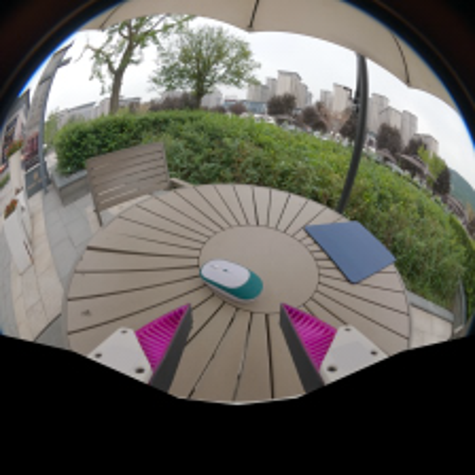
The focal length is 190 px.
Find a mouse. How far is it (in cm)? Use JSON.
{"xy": [234, 280], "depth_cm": 27.5}
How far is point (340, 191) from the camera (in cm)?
141.5
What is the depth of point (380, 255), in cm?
40.5
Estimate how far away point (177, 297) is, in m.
0.268
